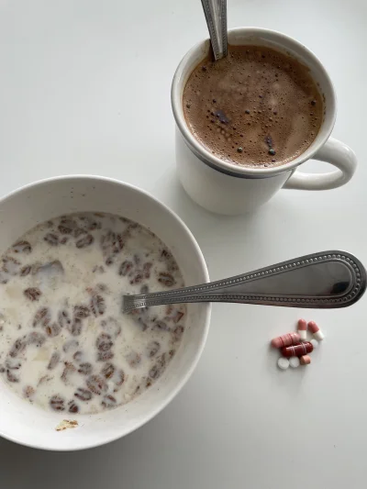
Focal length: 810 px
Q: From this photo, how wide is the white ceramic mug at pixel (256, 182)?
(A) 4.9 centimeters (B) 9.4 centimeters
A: B
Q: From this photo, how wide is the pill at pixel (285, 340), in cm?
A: 0.7 centimeters.
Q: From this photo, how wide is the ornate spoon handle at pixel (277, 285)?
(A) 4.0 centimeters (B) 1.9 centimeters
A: B
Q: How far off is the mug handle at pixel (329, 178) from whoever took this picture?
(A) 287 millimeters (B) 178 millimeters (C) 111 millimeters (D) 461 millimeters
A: D
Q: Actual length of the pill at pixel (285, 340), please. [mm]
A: 17 millimeters.
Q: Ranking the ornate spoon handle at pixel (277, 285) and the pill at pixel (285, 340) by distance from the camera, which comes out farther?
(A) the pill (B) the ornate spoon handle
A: A
